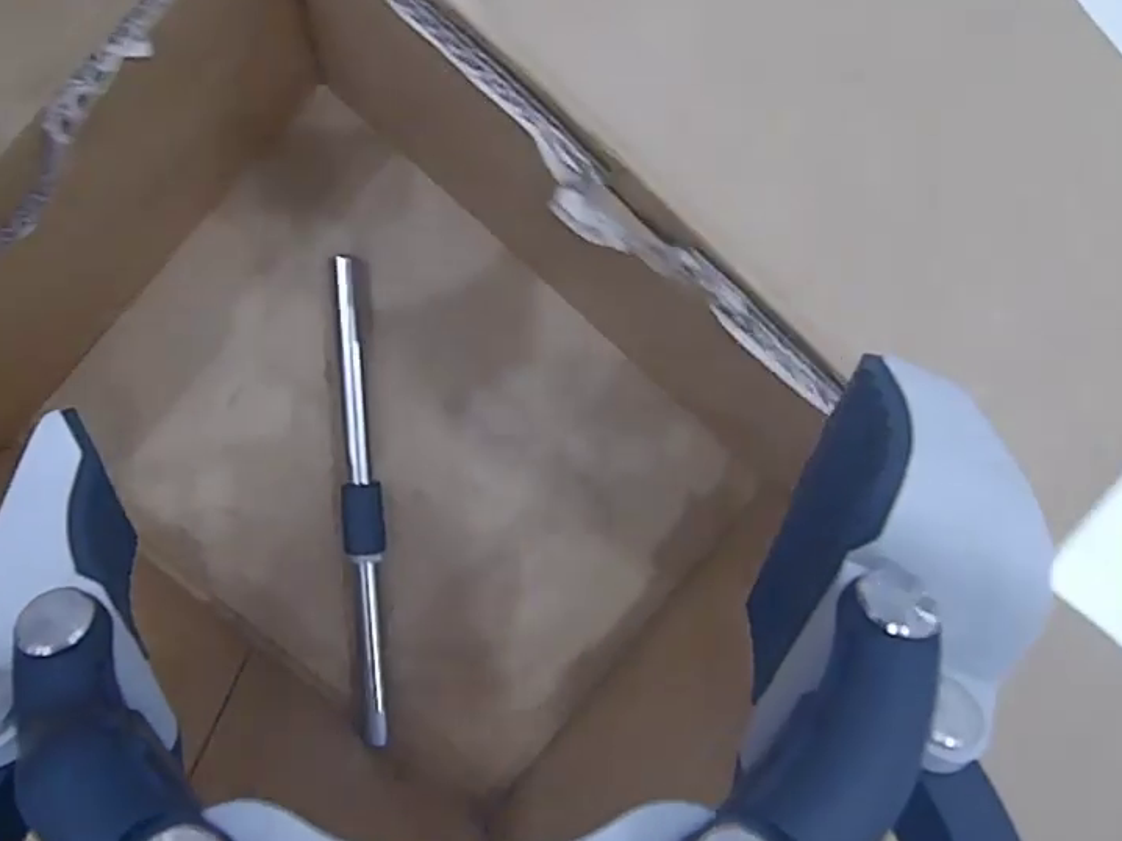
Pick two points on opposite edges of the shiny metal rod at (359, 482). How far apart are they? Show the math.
Real size: about 22.2 cm
Edge pixels: (343, 255), (378, 747)
Size in the image = sqrt((378 - 343)^2 + (747 - 255)^2) = 493 px
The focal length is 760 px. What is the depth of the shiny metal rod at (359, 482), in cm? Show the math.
Depth = focal length * real size / size in the image = 760 * 22.2 / 493 = 34.2 cm
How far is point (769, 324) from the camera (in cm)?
22.1
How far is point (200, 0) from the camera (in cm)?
21.0
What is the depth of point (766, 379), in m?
0.235
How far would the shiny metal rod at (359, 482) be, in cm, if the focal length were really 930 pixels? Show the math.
Depth = focal length * real size / size in the image = 930 * 22.2 / 493 = 41.9 cm
